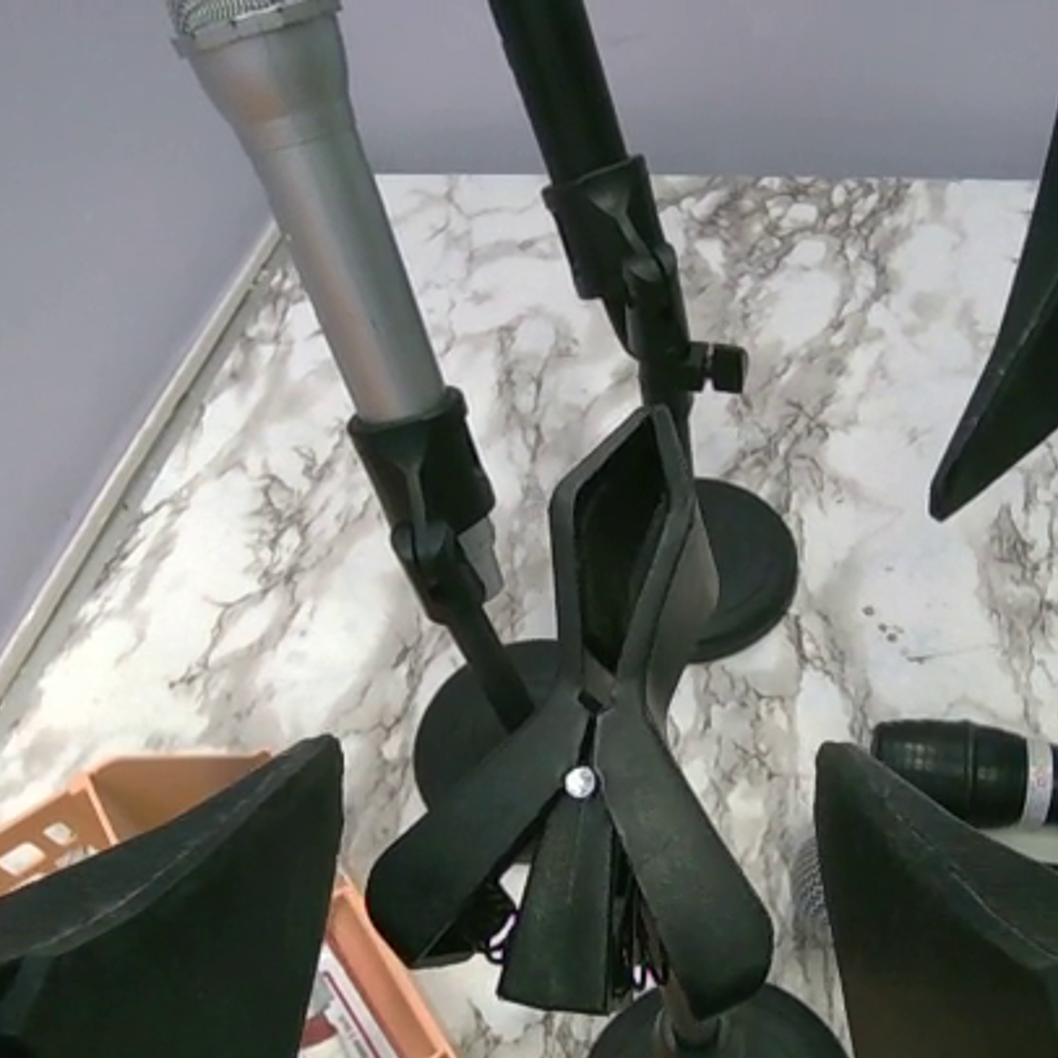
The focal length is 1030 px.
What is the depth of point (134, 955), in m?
0.086
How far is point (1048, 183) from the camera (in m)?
0.239
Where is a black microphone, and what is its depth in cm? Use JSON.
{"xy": [988, 775], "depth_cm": 41.1}
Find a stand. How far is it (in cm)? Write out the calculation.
Position in the image: (605, 827)
Edges: (375, 925), (715, 834)
Apparent size = sqrt((715 - 375)^2 + (925 - 834)^2) = 352 px
True size ≈ 4.8 cm
Distance = focal length * true size / apparent size = 1030 * 4.8 / 352 = 14.0 cm
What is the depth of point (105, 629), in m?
0.561
